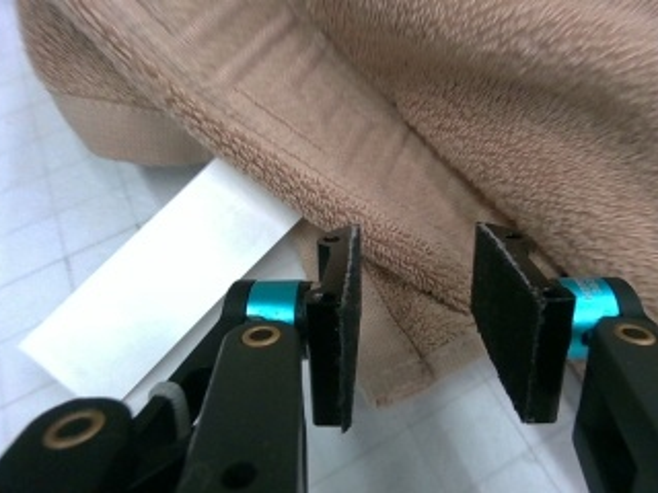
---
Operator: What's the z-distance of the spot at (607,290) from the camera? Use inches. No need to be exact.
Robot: approximately 3 inches
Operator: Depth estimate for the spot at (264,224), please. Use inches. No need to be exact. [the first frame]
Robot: approximately 5 inches
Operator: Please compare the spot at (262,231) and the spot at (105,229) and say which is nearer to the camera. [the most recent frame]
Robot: the spot at (262,231)
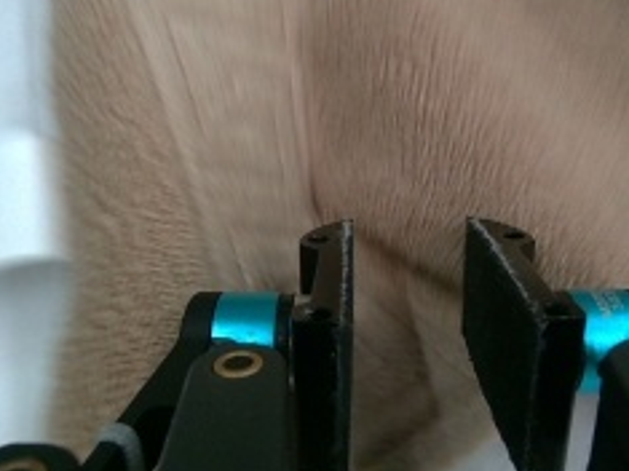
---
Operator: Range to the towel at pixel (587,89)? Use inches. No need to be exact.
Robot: approximately 6 inches
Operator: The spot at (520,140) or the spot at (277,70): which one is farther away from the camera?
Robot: the spot at (277,70)
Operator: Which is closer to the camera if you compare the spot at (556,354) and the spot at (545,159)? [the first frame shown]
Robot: the spot at (556,354)
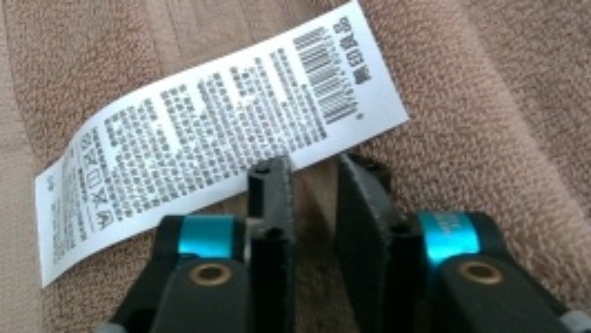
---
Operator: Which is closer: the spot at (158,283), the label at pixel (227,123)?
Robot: the spot at (158,283)
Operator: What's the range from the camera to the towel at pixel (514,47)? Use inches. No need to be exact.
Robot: approximately 5 inches
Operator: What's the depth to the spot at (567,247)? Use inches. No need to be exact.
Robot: approximately 4 inches
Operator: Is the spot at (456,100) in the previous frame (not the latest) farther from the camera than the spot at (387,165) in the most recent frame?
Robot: yes
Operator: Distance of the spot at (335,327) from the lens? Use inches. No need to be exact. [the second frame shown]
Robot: approximately 3 inches
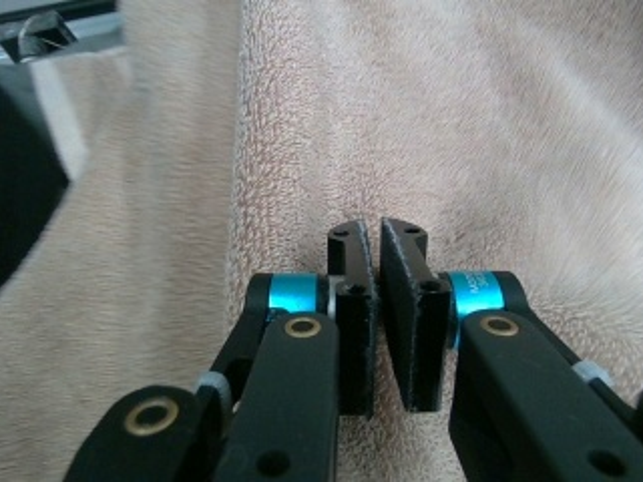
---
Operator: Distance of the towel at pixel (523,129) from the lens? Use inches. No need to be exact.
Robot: approximately 7 inches
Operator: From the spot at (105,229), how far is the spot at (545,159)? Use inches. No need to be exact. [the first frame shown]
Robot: approximately 6 inches
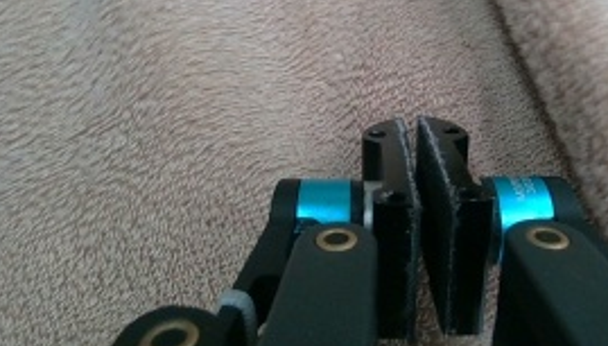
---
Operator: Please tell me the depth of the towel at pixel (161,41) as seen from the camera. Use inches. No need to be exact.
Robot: approximately 5 inches
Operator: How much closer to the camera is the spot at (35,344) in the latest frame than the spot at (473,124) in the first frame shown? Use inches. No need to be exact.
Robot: 1 inch
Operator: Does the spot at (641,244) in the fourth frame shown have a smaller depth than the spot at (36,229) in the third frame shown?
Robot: no
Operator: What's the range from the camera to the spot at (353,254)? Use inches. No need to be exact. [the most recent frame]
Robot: approximately 3 inches
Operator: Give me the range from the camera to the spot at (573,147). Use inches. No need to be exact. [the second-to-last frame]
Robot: approximately 6 inches
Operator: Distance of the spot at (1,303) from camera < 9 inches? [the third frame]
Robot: yes
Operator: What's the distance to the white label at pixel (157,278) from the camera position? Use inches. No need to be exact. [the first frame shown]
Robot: approximately 5 inches
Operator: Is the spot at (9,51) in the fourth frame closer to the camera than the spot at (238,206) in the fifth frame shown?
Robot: no
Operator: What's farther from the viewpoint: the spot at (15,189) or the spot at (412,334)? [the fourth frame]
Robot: the spot at (15,189)
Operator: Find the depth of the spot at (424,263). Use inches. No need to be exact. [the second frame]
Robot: approximately 5 inches
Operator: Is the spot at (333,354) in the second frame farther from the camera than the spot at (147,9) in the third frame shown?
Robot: no
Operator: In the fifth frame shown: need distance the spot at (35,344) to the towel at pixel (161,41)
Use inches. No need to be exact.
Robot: approximately 3 inches
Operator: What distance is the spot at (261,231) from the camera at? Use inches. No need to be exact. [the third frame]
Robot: approximately 3 inches
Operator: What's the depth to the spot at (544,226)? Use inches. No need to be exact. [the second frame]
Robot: approximately 5 inches
